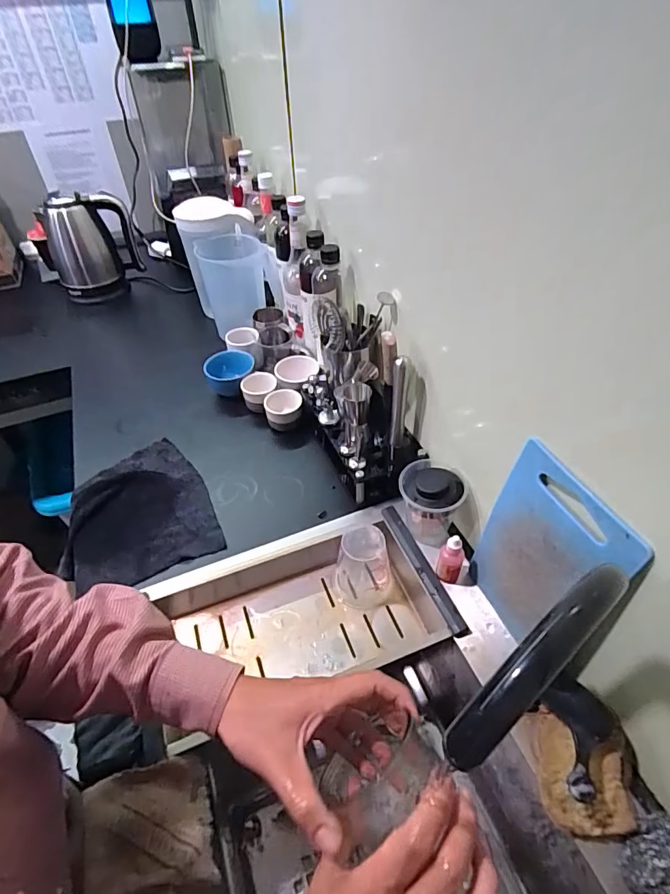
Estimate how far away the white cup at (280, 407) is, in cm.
83.0
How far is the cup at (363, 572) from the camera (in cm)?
64.7
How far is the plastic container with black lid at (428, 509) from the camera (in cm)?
64.0
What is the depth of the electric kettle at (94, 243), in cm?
116.2
